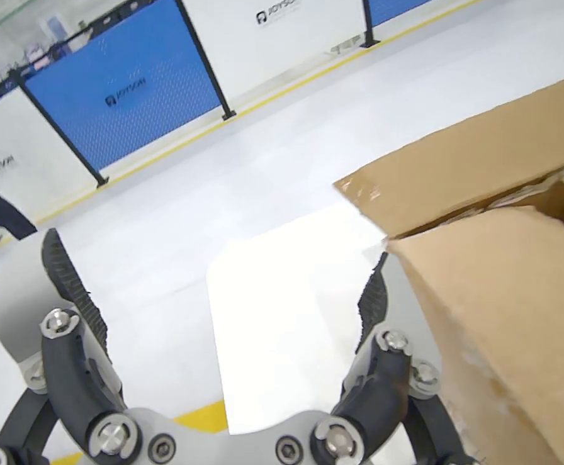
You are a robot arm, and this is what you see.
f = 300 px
### Tell me the distance between the camera and the point at column 337, row 141. Round it.
75 inches.

### Let me know whether the point at column 507, row 355 is farther from the camera than 5 inches. Answer yes or no.
Yes.

### How much is the distance from the point at column 22, row 160 to the point at column 355, row 249? Round it.
118 inches.

### How long would a straight line from the point at column 507, row 355 to the point at column 57, row 398 be? Round it.
9 inches.

### Estimate how far from the lens the point at column 282, row 292 is. Round it.
18 inches.

### Between the point at column 22, row 160 and the point at column 459, row 92, which is nearer the lens?
The point at column 459, row 92.

### Estimate the distance that separates the point at column 459, row 92 and the point at column 337, row 141. Round it.
29 inches.

### Find the depth of the point at column 355, row 249. Round it.
19 inches.

